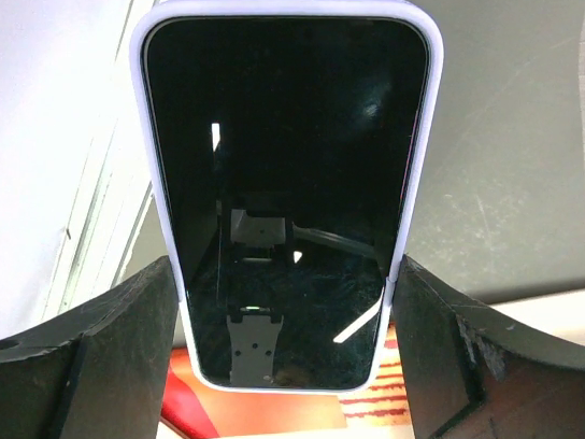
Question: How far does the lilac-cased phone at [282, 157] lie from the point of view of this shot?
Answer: The camera is 0.117 meters from the lilac-cased phone at [282, 157].

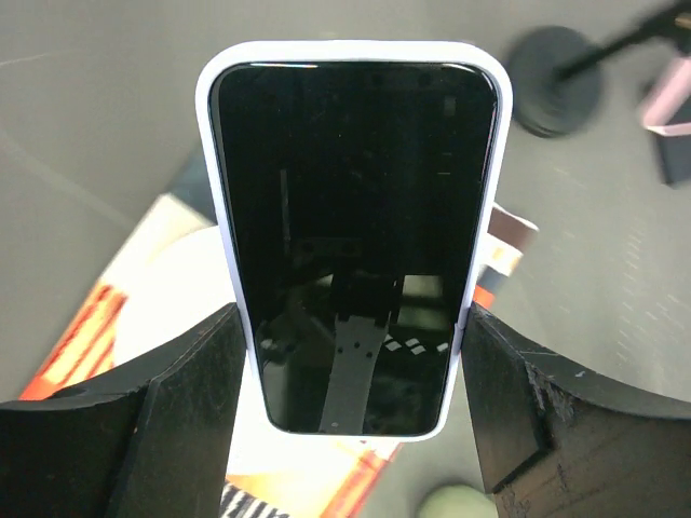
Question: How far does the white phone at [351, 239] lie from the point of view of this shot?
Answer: The camera is 0.122 meters from the white phone at [351, 239].

